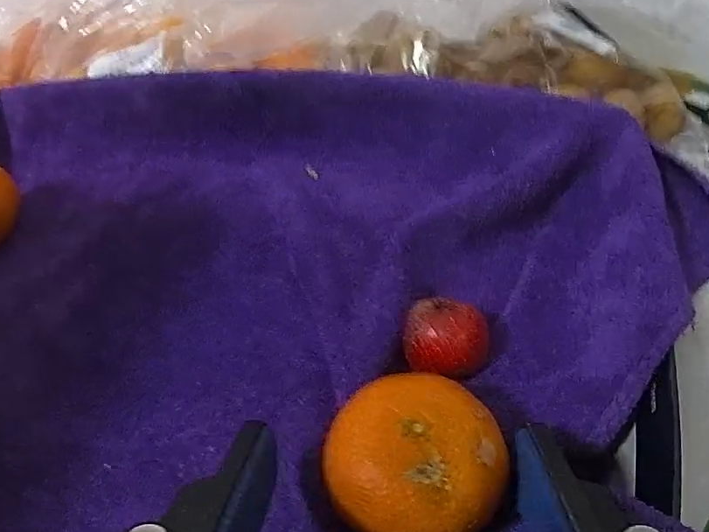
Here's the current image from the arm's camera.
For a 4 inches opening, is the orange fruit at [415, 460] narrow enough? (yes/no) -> Yes.
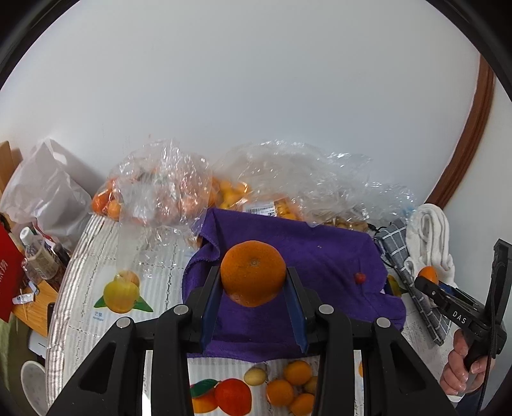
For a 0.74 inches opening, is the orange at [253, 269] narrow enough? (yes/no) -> No.
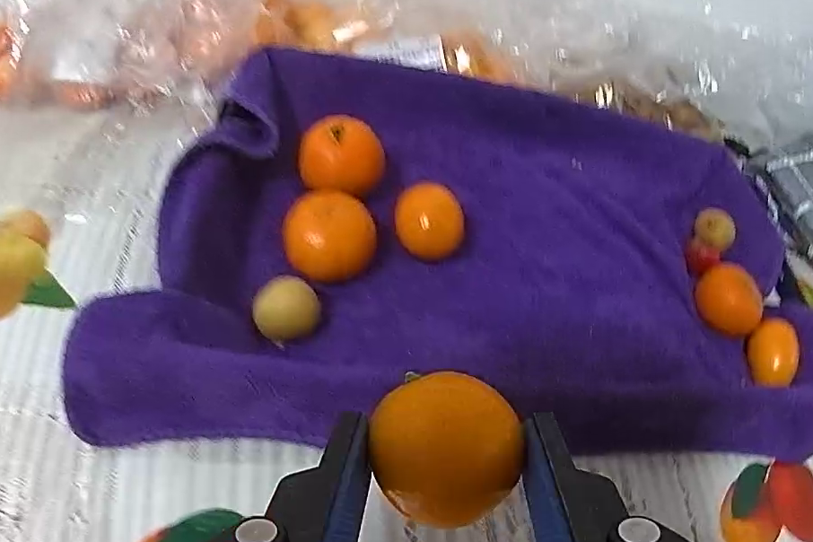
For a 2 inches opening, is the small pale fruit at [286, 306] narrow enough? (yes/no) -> Yes.
